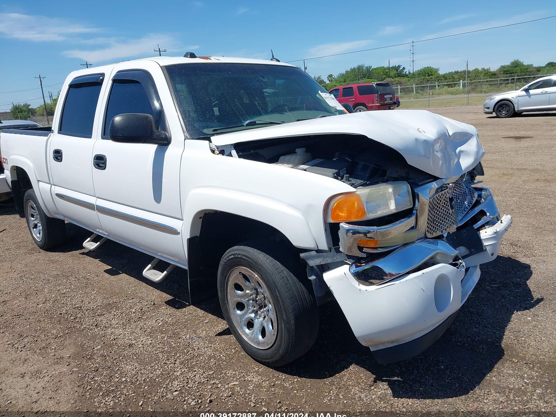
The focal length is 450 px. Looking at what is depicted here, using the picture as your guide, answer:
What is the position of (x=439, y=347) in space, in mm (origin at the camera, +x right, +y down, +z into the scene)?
(1122, 962, 3103)

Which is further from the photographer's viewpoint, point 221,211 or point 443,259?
point 221,211

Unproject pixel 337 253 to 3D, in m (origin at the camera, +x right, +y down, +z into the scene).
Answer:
(0.33, 0.25, 2.48)

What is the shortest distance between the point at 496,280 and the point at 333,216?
2.40 m

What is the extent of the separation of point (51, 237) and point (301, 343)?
422 centimetres

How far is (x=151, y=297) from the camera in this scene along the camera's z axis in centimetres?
427

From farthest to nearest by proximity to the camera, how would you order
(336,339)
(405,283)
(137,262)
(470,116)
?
(470,116) > (137,262) > (336,339) > (405,283)

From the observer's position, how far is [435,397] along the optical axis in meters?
2.61

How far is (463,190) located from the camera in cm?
333

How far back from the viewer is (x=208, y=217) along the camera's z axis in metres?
3.21

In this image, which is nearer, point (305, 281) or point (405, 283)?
point (405, 283)

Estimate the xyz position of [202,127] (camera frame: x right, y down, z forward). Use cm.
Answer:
(-57, -61, 337)

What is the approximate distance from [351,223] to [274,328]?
89 cm

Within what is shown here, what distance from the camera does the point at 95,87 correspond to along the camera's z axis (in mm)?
4427

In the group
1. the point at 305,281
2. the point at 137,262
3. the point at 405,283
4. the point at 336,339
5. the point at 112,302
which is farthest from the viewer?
the point at 137,262

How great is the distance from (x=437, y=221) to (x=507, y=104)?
1881 centimetres

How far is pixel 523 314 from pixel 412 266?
1680 millimetres

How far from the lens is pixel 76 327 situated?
12.4 ft

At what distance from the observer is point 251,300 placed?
303cm

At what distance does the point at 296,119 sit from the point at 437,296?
1.96 m

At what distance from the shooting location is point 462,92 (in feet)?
137

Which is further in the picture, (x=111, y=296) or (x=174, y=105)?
(x=111, y=296)

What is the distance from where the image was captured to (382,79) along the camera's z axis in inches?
2596
